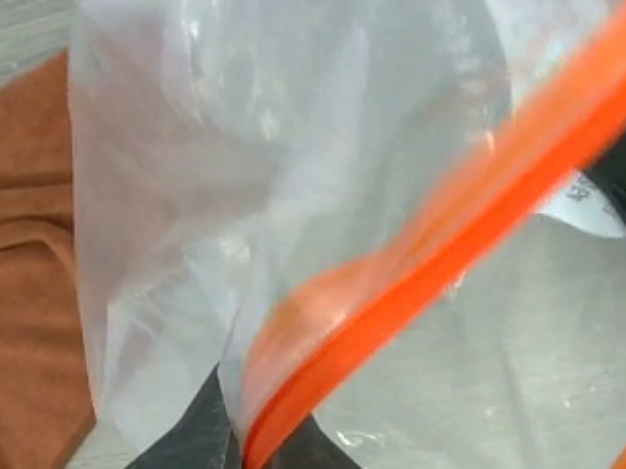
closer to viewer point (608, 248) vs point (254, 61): Point (254, 61)
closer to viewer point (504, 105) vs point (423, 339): Point (504, 105)
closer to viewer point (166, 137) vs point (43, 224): Point (166, 137)
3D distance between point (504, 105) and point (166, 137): 0.094 meters
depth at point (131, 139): 0.235 meters
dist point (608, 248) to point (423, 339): 0.092 meters
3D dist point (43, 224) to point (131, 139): 0.178 meters
